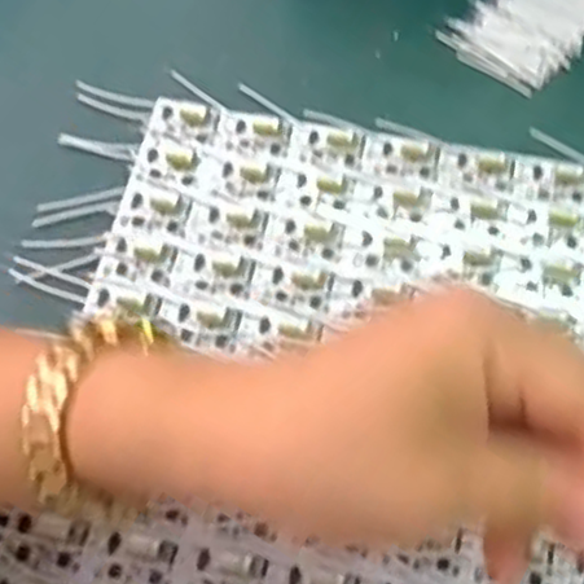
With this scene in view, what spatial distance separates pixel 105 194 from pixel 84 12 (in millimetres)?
110

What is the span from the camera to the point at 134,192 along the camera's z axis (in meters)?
0.41

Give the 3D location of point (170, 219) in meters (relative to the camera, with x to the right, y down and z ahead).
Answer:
(-0.052, -0.033, 0.405)

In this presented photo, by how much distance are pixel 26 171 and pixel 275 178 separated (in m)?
0.11

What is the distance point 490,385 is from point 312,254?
0.570 feet

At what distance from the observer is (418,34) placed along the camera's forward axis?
0.42m

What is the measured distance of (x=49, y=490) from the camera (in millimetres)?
273

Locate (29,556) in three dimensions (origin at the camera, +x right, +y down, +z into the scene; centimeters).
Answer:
(-9.5, 9.5, 37.4)

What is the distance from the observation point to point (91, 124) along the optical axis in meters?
0.43

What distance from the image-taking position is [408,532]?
0.745ft

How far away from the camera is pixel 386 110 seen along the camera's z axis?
16.26 inches

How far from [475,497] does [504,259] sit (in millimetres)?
168

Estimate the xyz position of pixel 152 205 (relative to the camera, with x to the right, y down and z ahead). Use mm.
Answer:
(-61, -40, 408)

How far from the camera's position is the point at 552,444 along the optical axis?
0.766 ft

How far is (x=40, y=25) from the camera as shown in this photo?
463 mm

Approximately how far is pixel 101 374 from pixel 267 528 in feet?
0.41

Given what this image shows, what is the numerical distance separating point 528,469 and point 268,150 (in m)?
0.22

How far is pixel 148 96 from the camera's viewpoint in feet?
1.41
